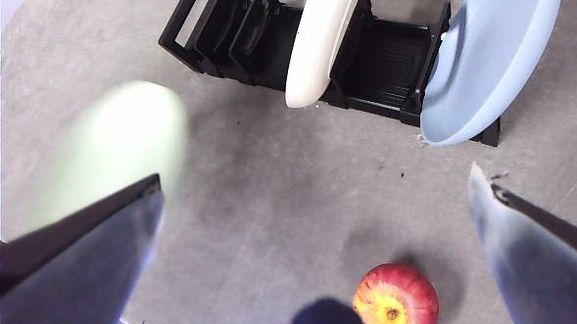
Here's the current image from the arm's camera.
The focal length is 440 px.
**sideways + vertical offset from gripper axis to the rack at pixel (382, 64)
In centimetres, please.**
To line the gripper up with the rack at pixel (382, 64) in its own frame, it should move 7.2 centimetres to the right and 7.2 centimetres down.

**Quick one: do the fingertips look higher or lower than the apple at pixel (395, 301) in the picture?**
The fingertips are higher in the picture.

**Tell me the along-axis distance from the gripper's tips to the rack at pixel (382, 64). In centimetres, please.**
The axial distance from the jaws to the rack at pixel (382, 64) is 37.6 centimetres.

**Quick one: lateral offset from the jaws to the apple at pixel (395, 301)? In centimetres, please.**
In the left-right direction, the apple at pixel (395, 301) is displaced from the claw by 1.2 centimetres to the right.

